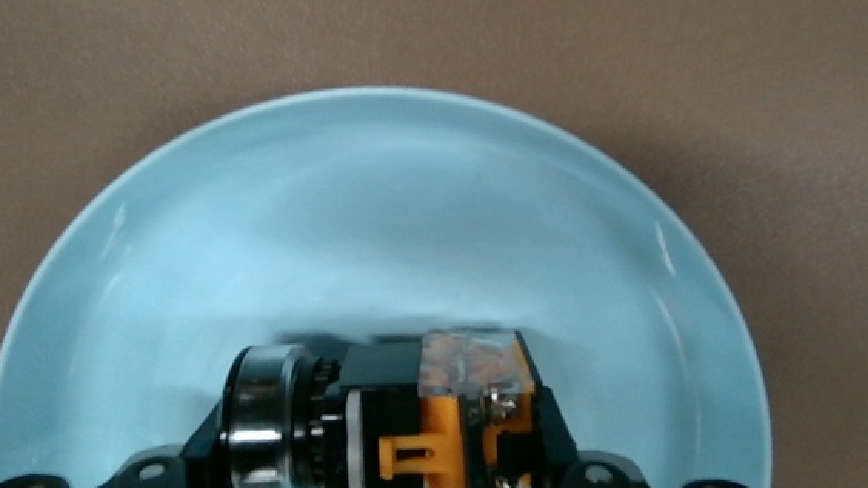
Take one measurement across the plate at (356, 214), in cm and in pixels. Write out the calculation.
Physical size ≈ 16.1 cm
Edges: (29, 289), (729, 292)
Size in the image = √((729 − 29)² + (292 − 289)²) = 700 px
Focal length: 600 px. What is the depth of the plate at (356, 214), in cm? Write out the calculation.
Distance = focal length × physical size ÷ size in the image = 600 × 16.1 ÷ 700 = 13.8 cm
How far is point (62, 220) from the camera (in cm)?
15.3
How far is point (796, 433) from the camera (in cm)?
16.2
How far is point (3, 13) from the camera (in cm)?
14.6
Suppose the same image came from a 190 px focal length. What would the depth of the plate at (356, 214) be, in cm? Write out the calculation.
Distance = focal length × physical size ÷ size in the image = 190 × 16.1 ÷ 700 = 4.4 cm
